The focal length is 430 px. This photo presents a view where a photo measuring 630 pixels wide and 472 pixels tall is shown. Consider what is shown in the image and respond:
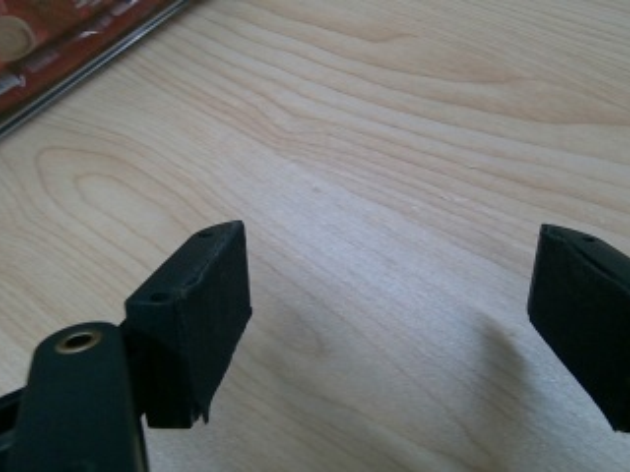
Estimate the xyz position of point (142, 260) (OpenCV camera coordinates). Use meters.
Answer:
(-0.051, 0.007, 0.132)

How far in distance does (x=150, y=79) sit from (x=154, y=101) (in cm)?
1.3

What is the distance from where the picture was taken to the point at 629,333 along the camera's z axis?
6.4 cm

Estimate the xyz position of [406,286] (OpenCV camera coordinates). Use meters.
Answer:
(0.026, 0.014, 0.119)

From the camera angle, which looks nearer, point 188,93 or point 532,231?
point 532,231

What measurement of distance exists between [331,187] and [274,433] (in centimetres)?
7.4

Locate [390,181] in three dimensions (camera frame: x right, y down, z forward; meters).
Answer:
(0.025, -0.018, 0.139)

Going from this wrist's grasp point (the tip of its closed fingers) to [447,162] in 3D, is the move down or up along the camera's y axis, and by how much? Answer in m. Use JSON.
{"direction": "up", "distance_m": 0.031}

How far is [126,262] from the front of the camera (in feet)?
0.432

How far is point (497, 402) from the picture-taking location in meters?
0.100

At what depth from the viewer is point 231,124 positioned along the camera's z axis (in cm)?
15.9

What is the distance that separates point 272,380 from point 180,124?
101 millimetres

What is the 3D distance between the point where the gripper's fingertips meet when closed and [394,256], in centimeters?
1.4

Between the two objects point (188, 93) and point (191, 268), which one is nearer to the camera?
point (191, 268)

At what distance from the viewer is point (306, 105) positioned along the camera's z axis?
0.530 ft

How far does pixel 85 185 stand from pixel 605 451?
0.549 feet

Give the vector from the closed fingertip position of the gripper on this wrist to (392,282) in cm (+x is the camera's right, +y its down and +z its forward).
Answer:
(0.3, 0.7, 0.9)

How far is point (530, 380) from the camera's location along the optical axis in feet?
0.334

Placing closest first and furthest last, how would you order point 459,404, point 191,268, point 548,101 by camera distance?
1. point 191,268
2. point 459,404
3. point 548,101

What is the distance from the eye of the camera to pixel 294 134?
0.154 m

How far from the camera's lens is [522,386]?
0.101 metres

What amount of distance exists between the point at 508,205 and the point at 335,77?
0.084 metres

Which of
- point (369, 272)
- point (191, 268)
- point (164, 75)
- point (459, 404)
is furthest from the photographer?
point (164, 75)

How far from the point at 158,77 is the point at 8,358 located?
113 mm

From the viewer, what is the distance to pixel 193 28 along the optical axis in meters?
0.193

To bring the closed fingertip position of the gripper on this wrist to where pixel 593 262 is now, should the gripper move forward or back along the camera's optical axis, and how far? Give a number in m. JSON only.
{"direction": "back", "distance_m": 0.037}

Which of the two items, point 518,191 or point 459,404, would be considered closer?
point 459,404
